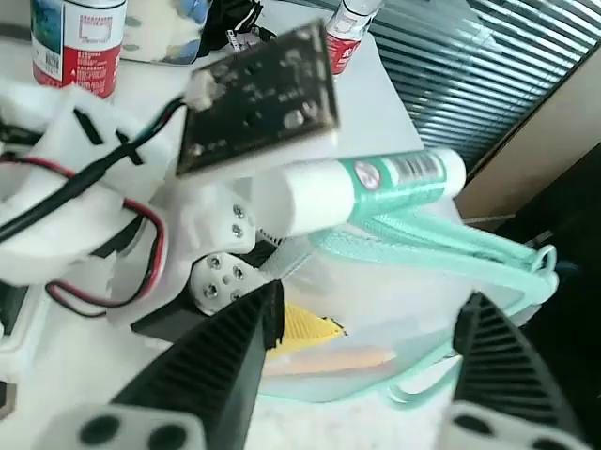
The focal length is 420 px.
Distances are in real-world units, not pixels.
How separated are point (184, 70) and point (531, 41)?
2.740ft

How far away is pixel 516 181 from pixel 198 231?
1253mm

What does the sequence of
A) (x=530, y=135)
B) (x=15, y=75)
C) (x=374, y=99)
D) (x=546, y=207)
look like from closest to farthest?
1. (x=15, y=75)
2. (x=374, y=99)
3. (x=530, y=135)
4. (x=546, y=207)

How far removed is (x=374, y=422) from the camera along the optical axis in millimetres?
368

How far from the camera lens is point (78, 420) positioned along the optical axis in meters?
0.076

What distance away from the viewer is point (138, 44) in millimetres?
415

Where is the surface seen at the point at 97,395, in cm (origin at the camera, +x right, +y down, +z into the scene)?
(-14.0, 11.2, 27.9)

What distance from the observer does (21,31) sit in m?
0.387

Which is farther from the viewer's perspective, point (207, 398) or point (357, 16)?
point (357, 16)

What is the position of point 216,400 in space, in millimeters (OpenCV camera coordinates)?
(-20, 36, 88)

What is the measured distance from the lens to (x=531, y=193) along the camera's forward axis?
1.356 metres

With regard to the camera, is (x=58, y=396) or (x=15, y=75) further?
(x=15, y=75)

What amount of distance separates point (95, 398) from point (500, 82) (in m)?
1.081

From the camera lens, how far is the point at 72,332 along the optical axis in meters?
0.288

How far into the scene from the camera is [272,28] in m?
0.593

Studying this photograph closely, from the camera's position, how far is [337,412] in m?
0.356

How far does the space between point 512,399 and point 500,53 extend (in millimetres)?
1047
